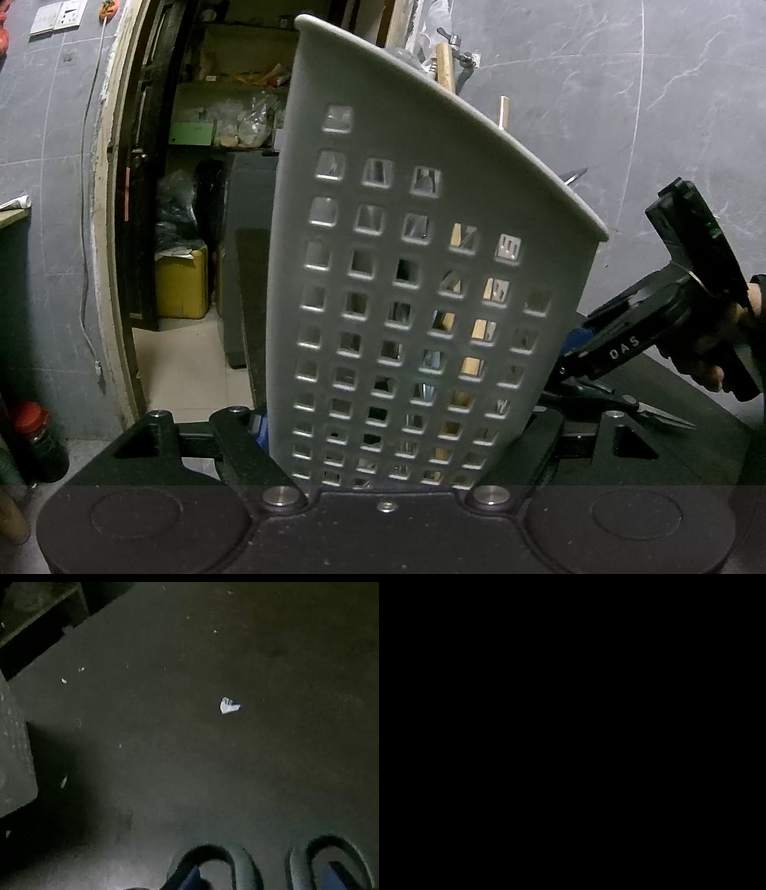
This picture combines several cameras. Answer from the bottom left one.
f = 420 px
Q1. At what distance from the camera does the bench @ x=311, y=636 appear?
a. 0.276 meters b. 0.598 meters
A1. a

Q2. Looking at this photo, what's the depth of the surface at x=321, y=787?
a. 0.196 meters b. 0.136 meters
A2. a

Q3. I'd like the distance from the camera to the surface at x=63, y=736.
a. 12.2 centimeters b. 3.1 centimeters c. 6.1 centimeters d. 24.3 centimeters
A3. d

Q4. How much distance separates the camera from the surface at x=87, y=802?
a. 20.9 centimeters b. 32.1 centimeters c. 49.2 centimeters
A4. a

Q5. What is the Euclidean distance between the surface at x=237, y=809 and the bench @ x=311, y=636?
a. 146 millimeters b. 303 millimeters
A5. a

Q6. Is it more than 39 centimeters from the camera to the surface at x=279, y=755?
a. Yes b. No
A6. b

